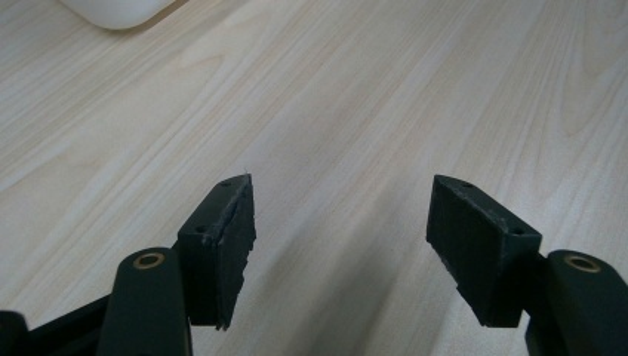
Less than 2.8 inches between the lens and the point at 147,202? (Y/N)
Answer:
N
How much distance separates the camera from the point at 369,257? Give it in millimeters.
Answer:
Estimated at 126 millimeters.
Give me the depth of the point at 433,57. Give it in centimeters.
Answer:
The point at 433,57 sits about 17.0 centimeters away.
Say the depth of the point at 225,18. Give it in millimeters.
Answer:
184 millimeters from the camera.
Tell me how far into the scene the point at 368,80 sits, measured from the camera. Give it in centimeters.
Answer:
Estimated at 16.4 centimeters.
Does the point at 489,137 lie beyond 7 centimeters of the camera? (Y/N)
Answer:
Y
